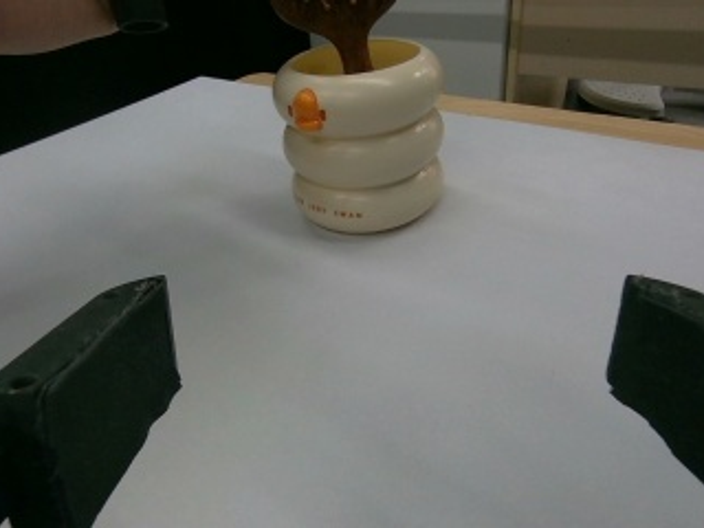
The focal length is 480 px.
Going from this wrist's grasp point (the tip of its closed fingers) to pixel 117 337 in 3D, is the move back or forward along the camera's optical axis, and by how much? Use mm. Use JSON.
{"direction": "back", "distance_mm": 43}

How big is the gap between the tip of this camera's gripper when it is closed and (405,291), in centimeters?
15.2

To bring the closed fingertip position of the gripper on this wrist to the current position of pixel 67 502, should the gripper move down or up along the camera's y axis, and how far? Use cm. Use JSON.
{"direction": "down", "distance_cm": 2.4}

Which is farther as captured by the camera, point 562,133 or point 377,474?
point 562,133

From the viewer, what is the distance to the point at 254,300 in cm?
27.0

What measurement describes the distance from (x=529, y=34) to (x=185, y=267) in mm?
1385

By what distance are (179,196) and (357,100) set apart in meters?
0.194

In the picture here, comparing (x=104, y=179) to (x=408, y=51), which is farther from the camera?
(x=104, y=179)

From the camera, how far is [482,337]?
0.754 ft

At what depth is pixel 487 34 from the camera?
54.63 inches

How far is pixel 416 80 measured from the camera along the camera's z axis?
26.1cm

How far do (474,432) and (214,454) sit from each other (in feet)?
0.346

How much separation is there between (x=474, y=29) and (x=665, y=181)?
126.2 cm

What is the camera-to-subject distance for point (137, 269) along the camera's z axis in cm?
30.7

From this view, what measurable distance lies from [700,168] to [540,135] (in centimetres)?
11.8

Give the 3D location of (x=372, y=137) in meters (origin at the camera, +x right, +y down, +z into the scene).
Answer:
(0.012, -0.072, 0.271)

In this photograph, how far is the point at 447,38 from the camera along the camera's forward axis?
1.472m

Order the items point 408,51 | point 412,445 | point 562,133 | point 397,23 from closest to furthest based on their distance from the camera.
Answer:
point 412,445
point 408,51
point 562,133
point 397,23

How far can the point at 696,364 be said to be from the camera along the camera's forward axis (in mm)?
73

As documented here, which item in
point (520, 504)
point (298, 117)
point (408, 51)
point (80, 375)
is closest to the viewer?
point (80, 375)

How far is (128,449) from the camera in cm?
7.2

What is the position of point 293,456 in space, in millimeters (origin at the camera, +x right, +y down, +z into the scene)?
(-23, 77, 191)

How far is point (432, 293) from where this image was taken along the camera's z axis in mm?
259

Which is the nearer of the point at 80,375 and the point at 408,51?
the point at 80,375

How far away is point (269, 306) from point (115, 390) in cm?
19.7

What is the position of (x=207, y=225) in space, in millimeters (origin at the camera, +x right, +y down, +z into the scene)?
(-103, -28, 341)

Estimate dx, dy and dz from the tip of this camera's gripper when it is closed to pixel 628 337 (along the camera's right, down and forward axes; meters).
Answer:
(0.042, 0.007, -0.026)
